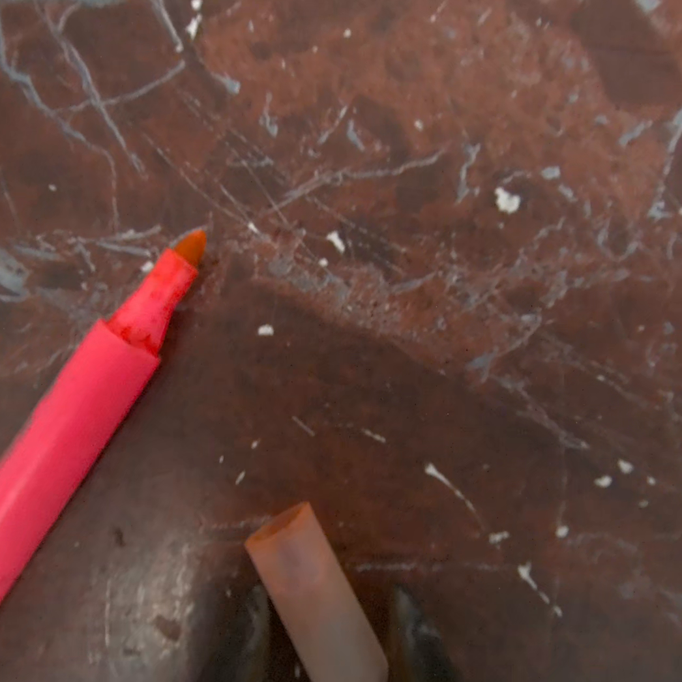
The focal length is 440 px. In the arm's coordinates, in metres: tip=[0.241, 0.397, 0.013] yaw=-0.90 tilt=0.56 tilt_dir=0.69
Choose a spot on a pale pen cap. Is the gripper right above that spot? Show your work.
Pale pen cap: at (317, 607)
Where the gripper would land: (318, 603)
Offset right in the image ≈ 0.000 m
Offset up in the image ≈ 0.000 m
Image right, in the arm's axes = (cos(yaw), sin(yaw)) = (cos(-0.90), sin(-0.90)) = (0.622, -0.783)
Image up, in the arm's axes = (-sin(yaw), cos(yaw)) = (0.783, 0.622)
Move = offset right · image right + offset up · image up = 0.000 · (0.622, -0.783) + 0.000 · (0.783, 0.622) = (0.000, 0.000) m
Target = tip + move = (0.241, 0.397) + (0.000, 0.000) = (0.241, 0.397) m
Distance to move = √(0.000² + 0.000²) = 0.000 m
Lined up (within 0.02 m)? 0.000 < 0.02, so yes
